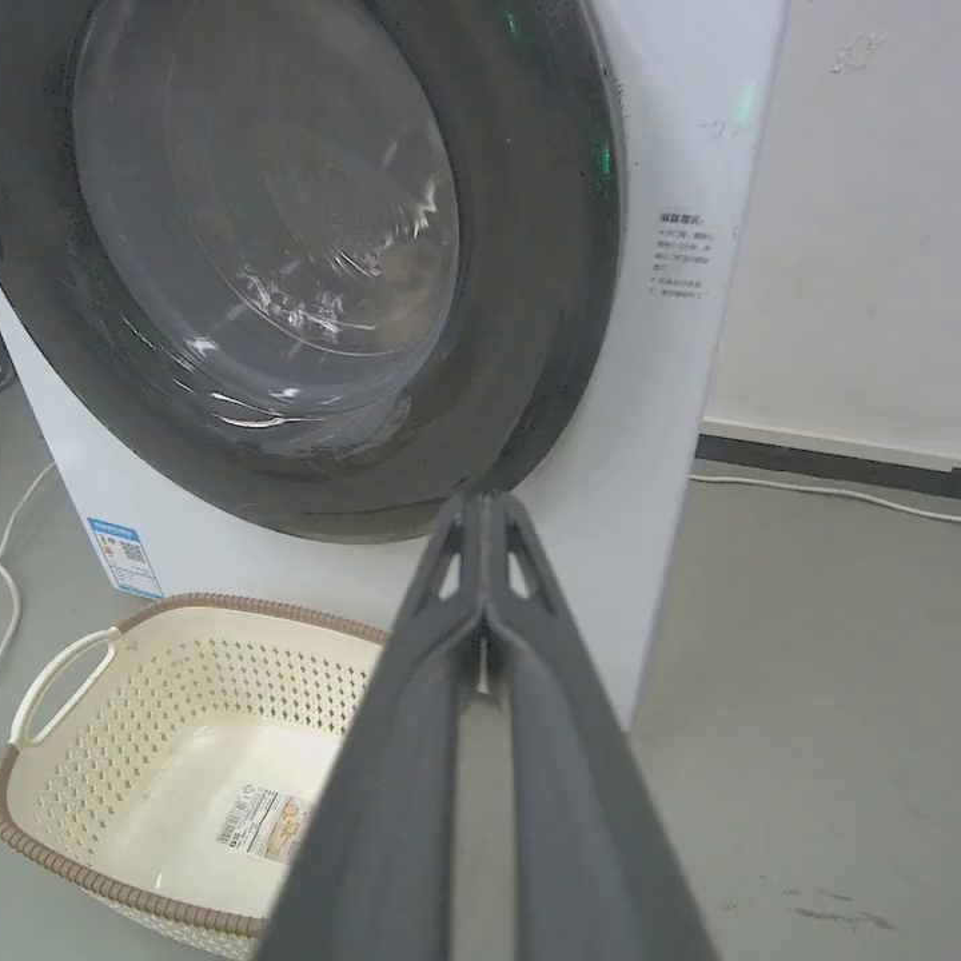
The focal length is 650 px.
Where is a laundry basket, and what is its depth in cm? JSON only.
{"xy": [154, 796], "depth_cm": 59.6}
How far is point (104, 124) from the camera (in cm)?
46.3
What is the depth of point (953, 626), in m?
0.746
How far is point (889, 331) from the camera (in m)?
0.845
